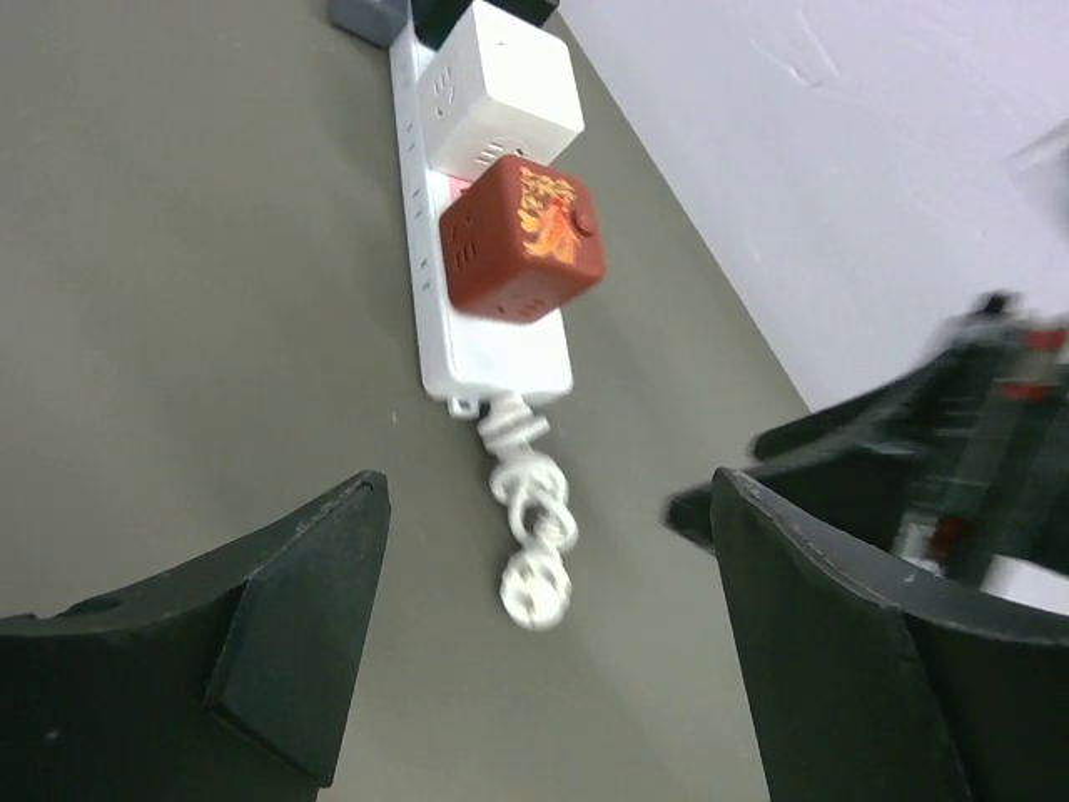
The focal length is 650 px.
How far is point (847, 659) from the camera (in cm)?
8.1
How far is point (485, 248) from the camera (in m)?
0.294
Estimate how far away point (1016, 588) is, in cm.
62.7
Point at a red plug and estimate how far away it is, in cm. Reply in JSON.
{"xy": [520, 239], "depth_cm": 27.8}
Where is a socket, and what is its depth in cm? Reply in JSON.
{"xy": [493, 353], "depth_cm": 32.5}
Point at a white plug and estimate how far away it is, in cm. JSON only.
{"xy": [510, 92], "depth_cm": 30.8}
